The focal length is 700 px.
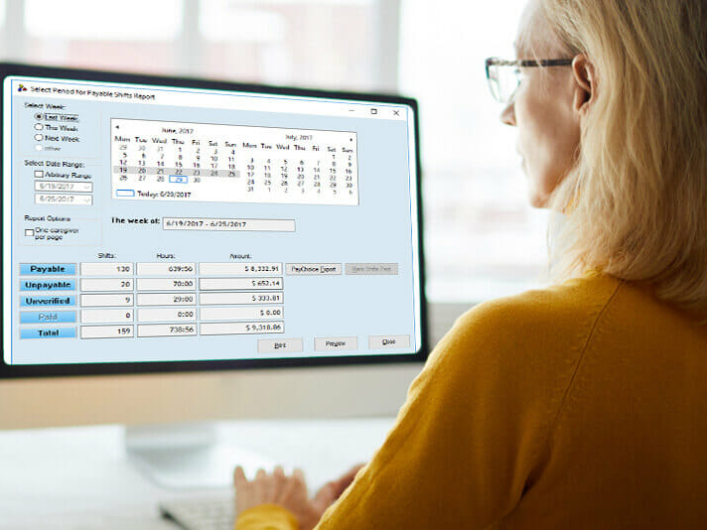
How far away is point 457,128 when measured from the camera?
3.57 meters

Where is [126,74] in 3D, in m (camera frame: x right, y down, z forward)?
(-0.28, -0.24, 0.87)

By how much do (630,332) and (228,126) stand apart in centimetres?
56

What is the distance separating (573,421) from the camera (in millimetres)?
563

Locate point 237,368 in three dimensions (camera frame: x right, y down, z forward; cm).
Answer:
(-15, 13, 89)

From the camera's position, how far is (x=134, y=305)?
2.78ft

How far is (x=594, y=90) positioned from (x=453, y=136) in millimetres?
2908

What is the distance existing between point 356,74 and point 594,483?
319cm

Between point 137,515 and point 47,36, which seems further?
point 47,36

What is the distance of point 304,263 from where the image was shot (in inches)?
36.0

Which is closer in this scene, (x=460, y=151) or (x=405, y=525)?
(x=405, y=525)

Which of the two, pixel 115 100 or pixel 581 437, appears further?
pixel 115 100

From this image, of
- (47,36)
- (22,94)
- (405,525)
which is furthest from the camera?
(47,36)

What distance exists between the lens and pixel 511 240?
11.9 ft

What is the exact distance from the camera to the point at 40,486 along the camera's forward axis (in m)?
0.95

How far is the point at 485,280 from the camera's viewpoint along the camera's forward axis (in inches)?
142

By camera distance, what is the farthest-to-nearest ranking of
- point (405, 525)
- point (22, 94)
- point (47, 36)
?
point (47, 36) → point (22, 94) → point (405, 525)

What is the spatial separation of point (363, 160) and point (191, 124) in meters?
0.23

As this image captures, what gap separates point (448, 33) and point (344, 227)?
9.54ft

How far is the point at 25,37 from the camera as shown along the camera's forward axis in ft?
10.2

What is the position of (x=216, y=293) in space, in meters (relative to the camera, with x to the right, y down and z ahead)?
(-0.17, 0.04, 0.88)

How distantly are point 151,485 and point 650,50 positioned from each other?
815 mm

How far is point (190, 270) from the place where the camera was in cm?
87
